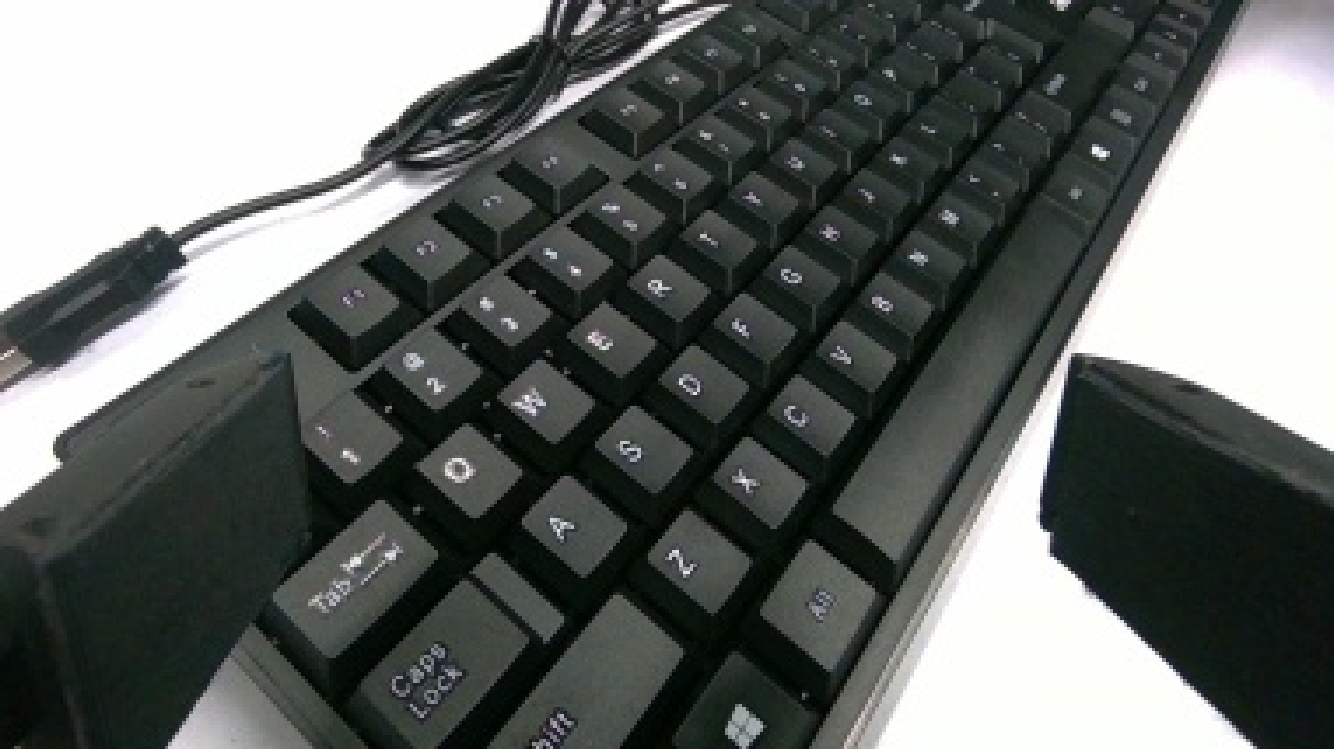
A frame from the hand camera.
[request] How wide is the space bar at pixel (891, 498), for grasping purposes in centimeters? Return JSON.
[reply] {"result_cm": 1.5}
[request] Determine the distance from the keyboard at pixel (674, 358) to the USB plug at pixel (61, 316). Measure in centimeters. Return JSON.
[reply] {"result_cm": 12.0}
